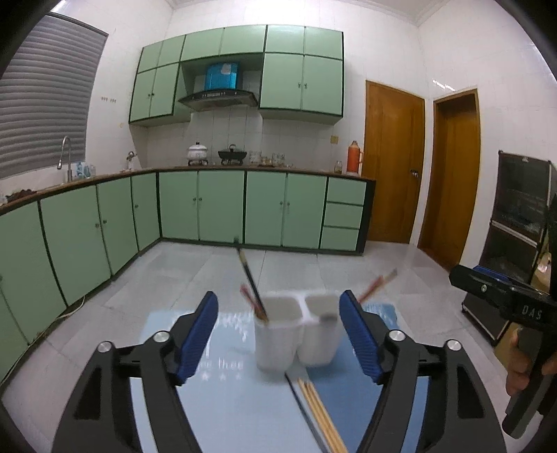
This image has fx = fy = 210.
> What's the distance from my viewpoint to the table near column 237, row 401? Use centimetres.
25.0 centimetres
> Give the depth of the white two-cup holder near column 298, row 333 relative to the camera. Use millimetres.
286 millimetres
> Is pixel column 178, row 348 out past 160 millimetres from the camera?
No
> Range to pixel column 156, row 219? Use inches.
76.5 inches
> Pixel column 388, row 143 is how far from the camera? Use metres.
2.147 metres
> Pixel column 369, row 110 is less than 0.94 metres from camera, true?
No
